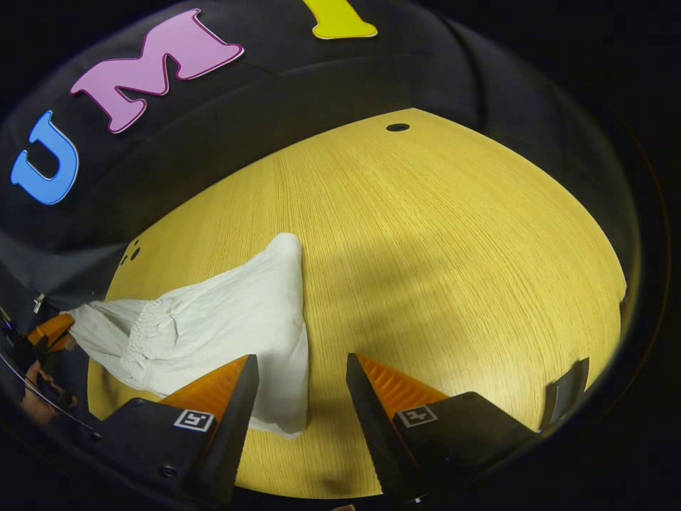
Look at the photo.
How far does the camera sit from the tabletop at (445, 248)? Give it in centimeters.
21.6 centimeters
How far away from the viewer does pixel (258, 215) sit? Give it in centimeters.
36.0 centimeters
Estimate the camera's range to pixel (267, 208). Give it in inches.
14.4 inches
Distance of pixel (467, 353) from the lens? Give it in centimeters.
14.7 centimeters
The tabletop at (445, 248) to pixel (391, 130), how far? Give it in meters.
0.358 meters
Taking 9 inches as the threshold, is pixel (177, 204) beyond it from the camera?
Yes
